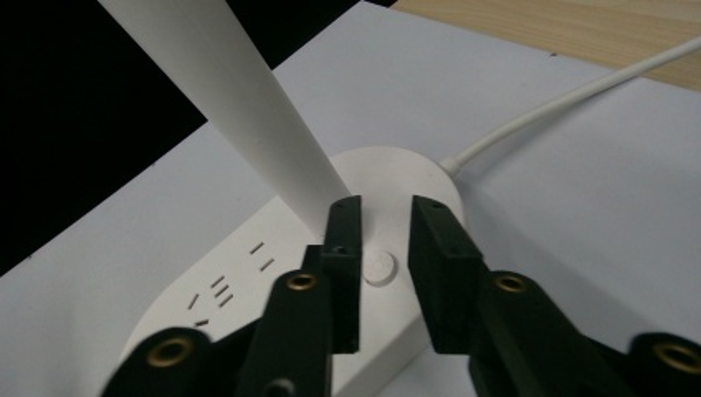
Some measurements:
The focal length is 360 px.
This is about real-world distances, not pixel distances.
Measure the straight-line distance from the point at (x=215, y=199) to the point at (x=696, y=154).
Roughly 27.1 cm.
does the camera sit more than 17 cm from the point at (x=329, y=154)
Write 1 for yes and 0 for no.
1
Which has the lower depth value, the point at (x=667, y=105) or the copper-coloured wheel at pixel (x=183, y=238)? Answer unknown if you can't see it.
unknown
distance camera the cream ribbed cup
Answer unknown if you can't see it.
unknown
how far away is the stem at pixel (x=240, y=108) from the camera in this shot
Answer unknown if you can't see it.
Around 9.5 cm.
